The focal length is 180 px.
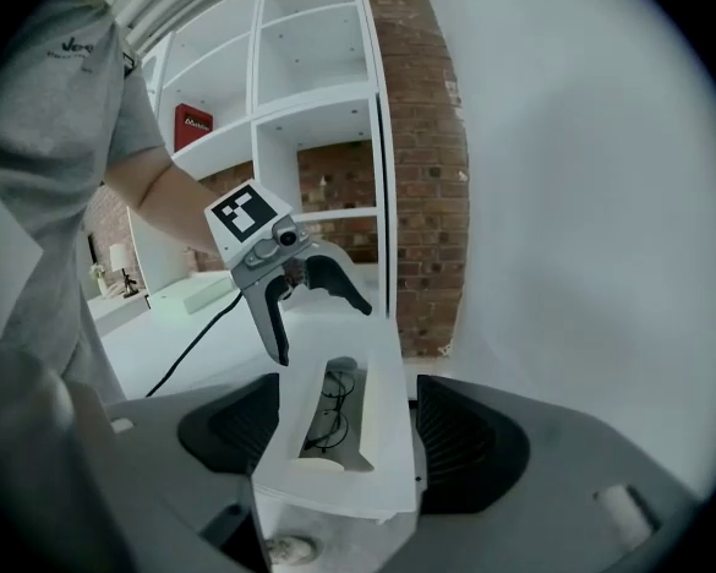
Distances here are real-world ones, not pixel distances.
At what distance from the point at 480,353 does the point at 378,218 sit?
56.6 cm

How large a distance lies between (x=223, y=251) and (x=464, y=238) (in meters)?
0.746

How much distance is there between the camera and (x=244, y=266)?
178mm

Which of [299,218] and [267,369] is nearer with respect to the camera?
[267,369]

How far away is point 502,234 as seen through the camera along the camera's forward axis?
437 millimetres

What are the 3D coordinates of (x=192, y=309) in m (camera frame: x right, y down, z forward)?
(-0.572, 0.079, 0.504)

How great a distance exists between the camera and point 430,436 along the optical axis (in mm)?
67

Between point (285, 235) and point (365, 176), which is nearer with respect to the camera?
point (285, 235)

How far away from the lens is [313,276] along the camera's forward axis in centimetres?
24.2

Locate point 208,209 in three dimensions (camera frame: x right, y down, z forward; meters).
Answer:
(-0.159, -0.083, 0.156)

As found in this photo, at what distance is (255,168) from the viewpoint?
0.346 m

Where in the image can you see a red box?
(196,126)

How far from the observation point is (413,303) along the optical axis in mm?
762

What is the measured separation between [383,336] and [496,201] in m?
0.495

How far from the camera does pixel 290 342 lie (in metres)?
0.372

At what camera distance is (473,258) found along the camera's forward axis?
0.624 meters

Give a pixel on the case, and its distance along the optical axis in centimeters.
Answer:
(337, 437), 18.9 centimeters

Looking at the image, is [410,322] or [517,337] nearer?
[517,337]

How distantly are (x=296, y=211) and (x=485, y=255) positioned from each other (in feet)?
2.061
